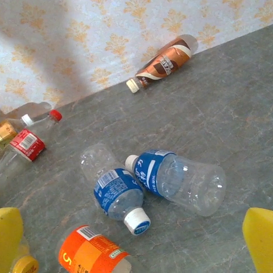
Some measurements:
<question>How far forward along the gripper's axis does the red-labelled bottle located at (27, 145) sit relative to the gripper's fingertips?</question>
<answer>34.7 cm</answer>
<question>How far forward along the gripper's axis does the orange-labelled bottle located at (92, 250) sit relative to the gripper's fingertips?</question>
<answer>11.0 cm</answer>
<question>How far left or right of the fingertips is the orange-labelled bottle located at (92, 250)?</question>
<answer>Left: 4.7 cm</answer>
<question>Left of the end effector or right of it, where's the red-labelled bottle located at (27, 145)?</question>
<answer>Left</answer>
